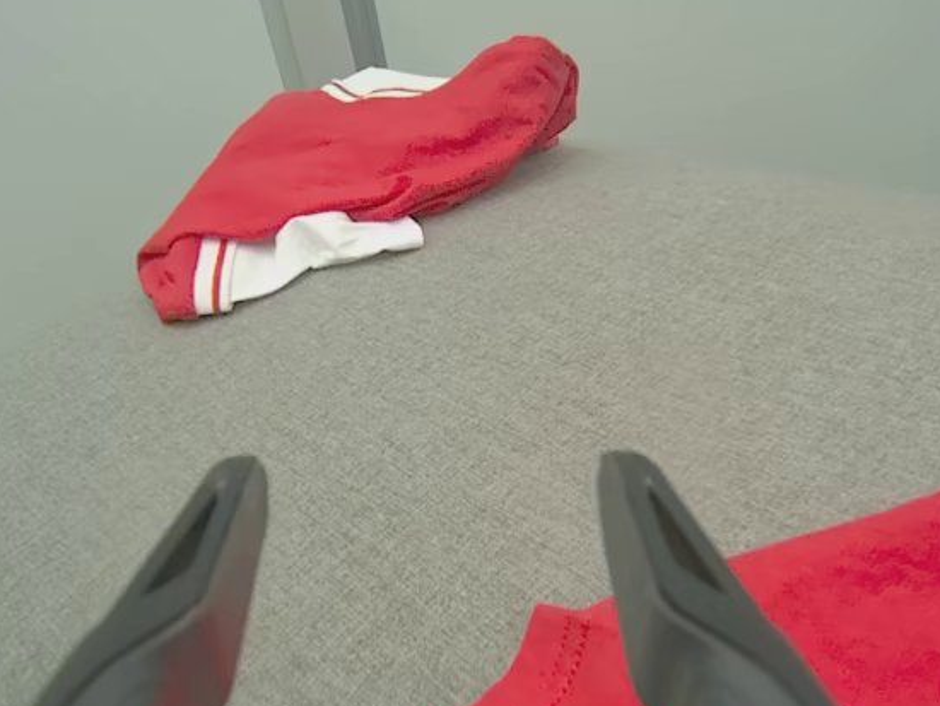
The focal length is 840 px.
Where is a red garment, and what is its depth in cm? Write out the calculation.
Position in the image: (380, 161)
Endpoints: (144, 245), (573, 62)
Size in the image = √((573 − 144)² + (245 − 62)²) = 466 px
Actual size ≈ 23.2 cm
Depth = focal length × actual size ÷ size in the image = 840 × 23.2 ÷ 466 = 41.8 cm
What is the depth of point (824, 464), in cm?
22.7
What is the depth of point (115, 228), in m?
0.849
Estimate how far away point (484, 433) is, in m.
0.270
